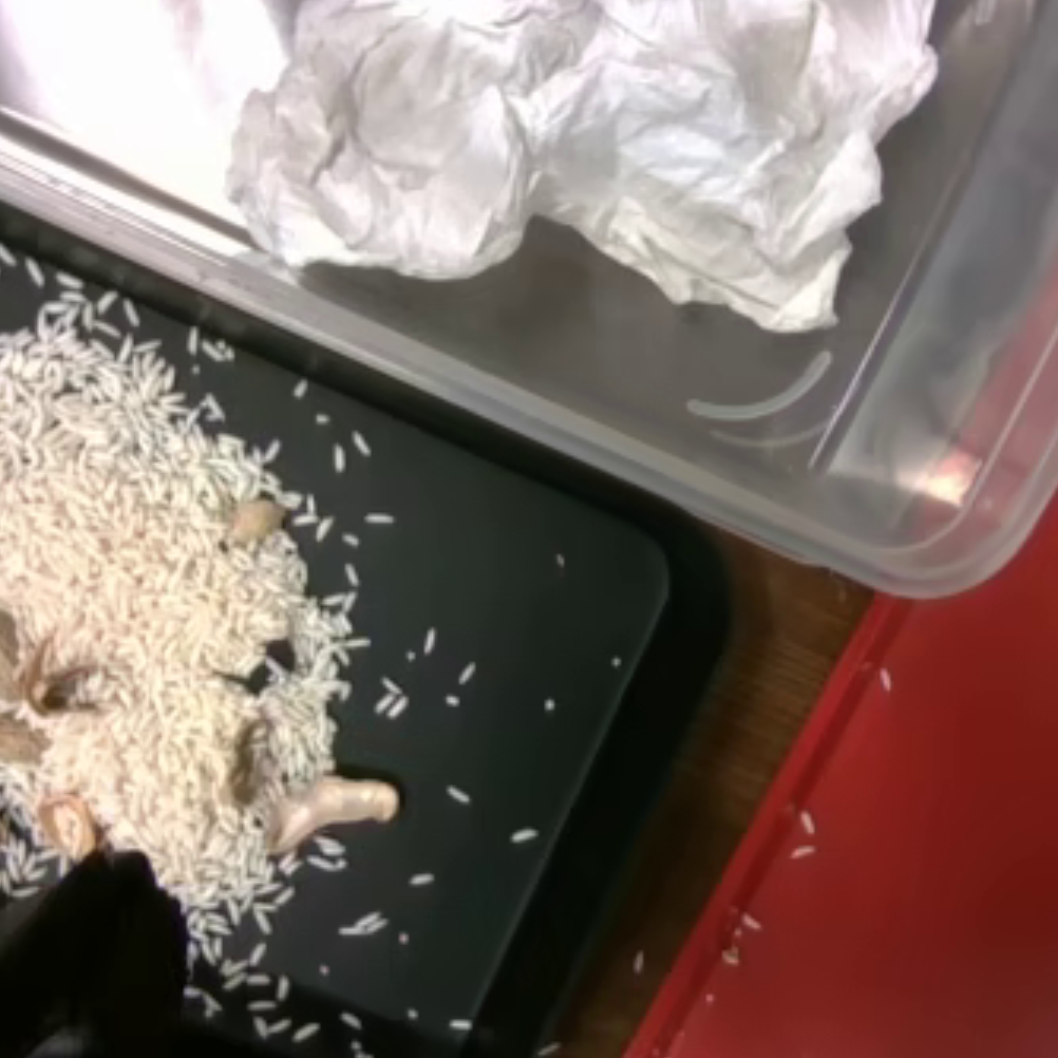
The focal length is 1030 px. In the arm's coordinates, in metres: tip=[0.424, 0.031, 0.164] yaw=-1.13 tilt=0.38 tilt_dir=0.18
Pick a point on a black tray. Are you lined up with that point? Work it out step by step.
Black tray: at (533, 562)
Going straight down, the gripper lands at: (602, 616)
Offset right in the picture ≈ -0.018 m
Offset up in the picture ≈ 0.014 m
Picture right, in the arm's axes = (cos(yaw), sin(yaw)) = (cos(-1.13), sin(-1.13)) = (0.427, -0.904)
Picture up, in the arm's axes = (-sin(yaw), cos(yaw)) = (0.904, 0.427)
Move = offset right * picture right + offset up * picture up = -0.018 * (0.427, -0.904) + 0.014 * (0.904, 0.427) = (0.005, 0.022) m
Goal = tip + move = (0.424, 0.031) + (0.005, 0.022) = (0.429, 0.053) m
Distance to move = sqrt(0.005^2 + 0.022^2) = 0.023 m
Lined up (within 0.02 m)? 0.023 >= 0.02, so no
